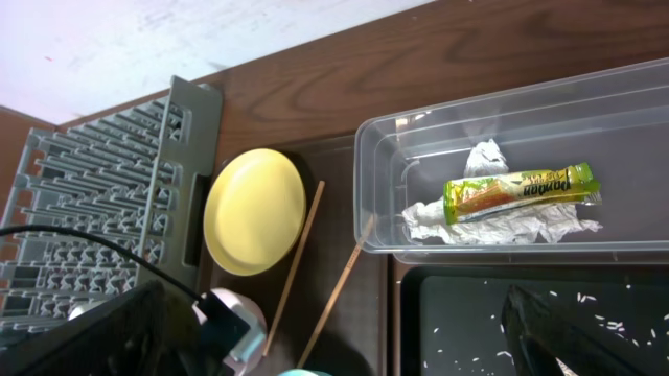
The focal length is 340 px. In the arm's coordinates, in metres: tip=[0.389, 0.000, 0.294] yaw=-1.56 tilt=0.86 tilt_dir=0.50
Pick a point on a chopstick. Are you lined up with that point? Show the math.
Chopstick: at (321, 183)
Where the gripper would land if lowered straight down: (472, 298)
Offset right in the picture ≈ -0.177 m
Offset up in the picture ≈ 0.150 m
Picture right, in the arm's axes = (cos(yaw), sin(yaw)) = (cos(-1.56), sin(-1.56)) = (0.011, -1.000)
Picture up, in the arm's axes = (-sin(yaw), cos(yaw)) = (1.000, 0.011)
Move = offset right × picture right + offset up × picture up = -0.177 × (0.011, -1.000) + 0.150 × (1.000, 0.011) = (0.148, 0.179) m
Target = tip + move = (0.389, 0.000) + (0.148, 0.179) = (0.537, 0.179) m
Distance to move = √(0.148² + 0.179²) = 0.232 m
Lined up (within 0.02 m)? 0.232 ≥ 0.02, so no
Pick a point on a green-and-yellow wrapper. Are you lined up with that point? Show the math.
Green-and-yellow wrapper: at (477, 196)
Where the gripper would land if lowered straight down: (472, 298)
Offset right in the picture ≈ 0.019 m
Offset up in the picture ≈ 0.098 m
Picture right, in the arm's axes = (cos(yaw), sin(yaw)) = (cos(-1.56), sin(-1.56)) = (0.011, -1.000)
Picture up, in the arm's axes = (-sin(yaw), cos(yaw)) = (1.000, 0.011)
Move = offset right × picture right + offset up × picture up = 0.019 × (0.011, -1.000) + 0.098 × (1.000, 0.011) = (0.098, -0.018) m
Target = tip + move = (0.389, 0.000) + (0.098, -0.018) = (0.487, -0.018) m
Distance to move = √(0.098² + (-0.018)²) = 0.100 m
Lined up (within 0.02 m)? 0.100 ≥ 0.02, so no
